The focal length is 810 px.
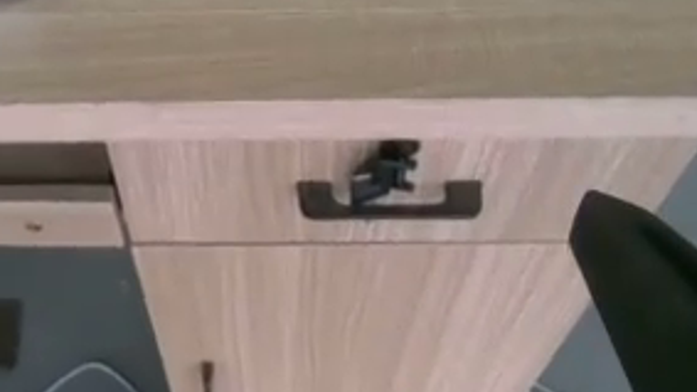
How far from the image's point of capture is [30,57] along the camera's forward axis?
1.368 ft

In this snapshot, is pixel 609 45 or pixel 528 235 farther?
pixel 528 235

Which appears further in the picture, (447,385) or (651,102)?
(447,385)

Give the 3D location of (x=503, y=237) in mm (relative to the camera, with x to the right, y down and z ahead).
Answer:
(98, 29, 551)

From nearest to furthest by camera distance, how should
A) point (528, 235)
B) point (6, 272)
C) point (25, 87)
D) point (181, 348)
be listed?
point (25, 87) → point (528, 235) → point (181, 348) → point (6, 272)

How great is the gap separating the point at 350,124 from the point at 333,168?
56mm

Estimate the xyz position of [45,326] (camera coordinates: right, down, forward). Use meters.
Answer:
(-0.426, 0.184, 1.079)

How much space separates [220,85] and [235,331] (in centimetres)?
28.2

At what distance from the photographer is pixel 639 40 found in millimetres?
460

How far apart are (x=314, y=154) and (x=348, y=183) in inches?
1.28

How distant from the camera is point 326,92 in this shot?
0.42 meters

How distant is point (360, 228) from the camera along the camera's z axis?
530 mm

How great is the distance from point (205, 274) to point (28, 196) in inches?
5.57

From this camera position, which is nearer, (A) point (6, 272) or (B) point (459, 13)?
(B) point (459, 13)

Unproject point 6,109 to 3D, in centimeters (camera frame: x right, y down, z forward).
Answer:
(-17.6, -4.6, 39.8)

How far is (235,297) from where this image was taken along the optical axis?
1.957 ft

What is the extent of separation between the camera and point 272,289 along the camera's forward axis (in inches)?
23.19

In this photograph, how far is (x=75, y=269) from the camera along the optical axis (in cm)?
113.5

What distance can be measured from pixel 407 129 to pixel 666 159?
16.0 centimetres

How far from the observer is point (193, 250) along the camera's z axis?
21.34 inches

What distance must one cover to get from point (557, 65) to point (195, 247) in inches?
9.76

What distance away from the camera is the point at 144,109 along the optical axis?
0.41 metres

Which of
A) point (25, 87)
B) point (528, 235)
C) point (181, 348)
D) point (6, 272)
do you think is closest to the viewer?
point (25, 87)
